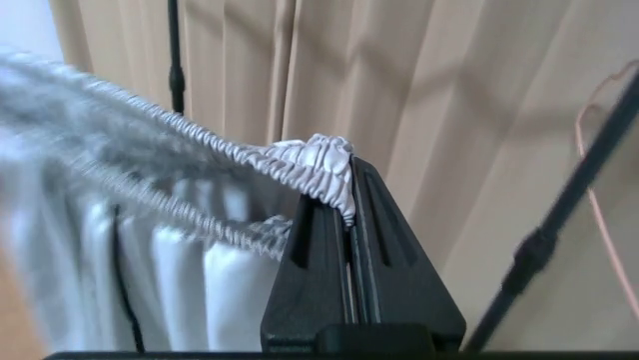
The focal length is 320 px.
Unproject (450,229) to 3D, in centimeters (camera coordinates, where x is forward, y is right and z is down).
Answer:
(71.1, 29.0, 10.9)

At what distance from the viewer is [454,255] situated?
734 millimetres

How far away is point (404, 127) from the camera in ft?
2.15

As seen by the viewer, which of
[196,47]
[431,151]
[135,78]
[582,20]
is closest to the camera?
[582,20]

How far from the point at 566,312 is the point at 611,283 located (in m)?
0.10

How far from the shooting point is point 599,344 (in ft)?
1.92

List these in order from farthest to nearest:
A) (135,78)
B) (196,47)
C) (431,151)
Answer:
(135,78)
(196,47)
(431,151)

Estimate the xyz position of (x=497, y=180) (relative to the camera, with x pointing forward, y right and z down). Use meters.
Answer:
(0.606, 0.335, 0.001)

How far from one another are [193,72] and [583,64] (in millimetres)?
800

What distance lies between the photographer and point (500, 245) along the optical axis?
2.085 feet

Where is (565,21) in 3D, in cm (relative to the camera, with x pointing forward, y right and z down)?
(46.0, 35.2, -22.5)

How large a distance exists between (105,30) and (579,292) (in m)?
1.41

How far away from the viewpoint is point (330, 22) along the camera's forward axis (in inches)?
25.08

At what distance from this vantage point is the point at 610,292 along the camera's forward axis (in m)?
0.54

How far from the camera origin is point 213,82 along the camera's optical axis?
2.798 ft

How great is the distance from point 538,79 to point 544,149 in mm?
113

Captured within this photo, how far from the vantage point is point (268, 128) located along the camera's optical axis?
797 mm

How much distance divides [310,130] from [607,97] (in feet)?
1.81

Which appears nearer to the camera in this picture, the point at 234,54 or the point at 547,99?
the point at 547,99

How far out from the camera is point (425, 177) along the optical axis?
2.096ft

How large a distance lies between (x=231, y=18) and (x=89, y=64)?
0.75 metres

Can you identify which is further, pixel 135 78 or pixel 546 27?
pixel 135 78

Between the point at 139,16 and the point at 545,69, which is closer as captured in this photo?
the point at 545,69
